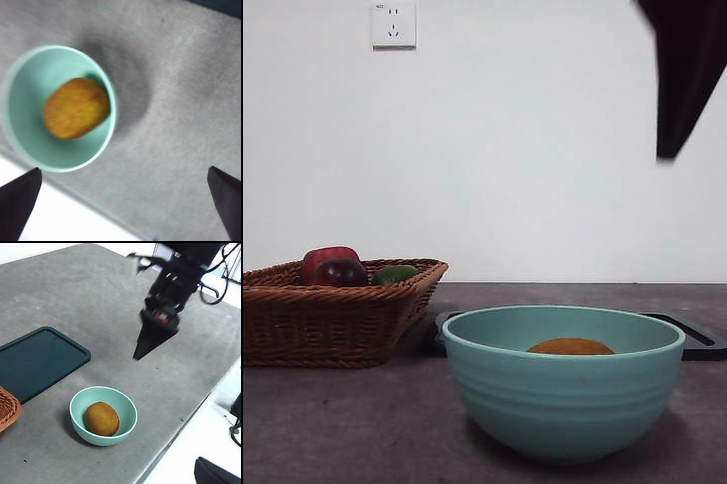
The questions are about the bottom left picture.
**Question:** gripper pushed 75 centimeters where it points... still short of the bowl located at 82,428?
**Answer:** No

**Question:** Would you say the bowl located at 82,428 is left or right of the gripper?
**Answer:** Left

